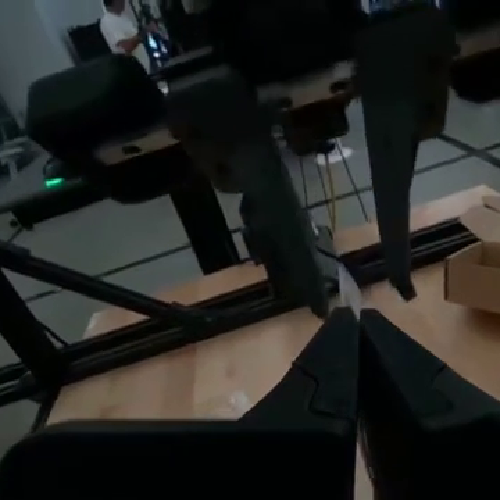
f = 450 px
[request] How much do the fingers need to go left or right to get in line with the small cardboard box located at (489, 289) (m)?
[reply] right 0.184
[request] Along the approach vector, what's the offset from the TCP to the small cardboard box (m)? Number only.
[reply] 0.343
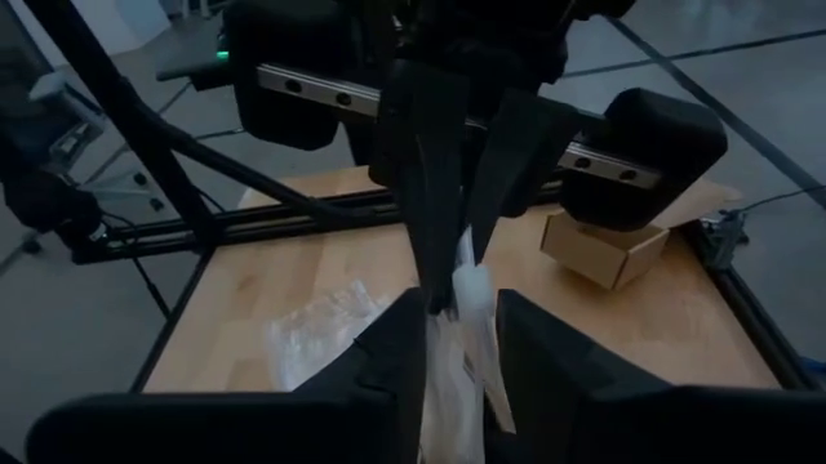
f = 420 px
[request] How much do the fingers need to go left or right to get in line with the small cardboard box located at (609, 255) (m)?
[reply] right 0.201
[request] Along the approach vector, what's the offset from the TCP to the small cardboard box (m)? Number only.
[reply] 0.329
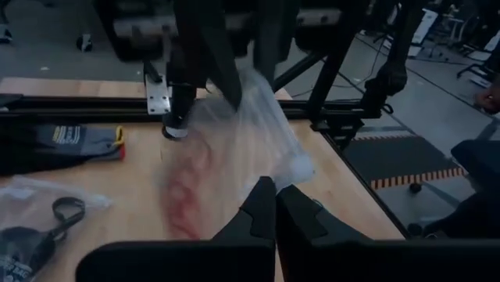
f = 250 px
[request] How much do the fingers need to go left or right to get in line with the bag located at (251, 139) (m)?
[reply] left 0.010
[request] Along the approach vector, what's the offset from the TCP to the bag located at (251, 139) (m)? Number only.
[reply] 0.035
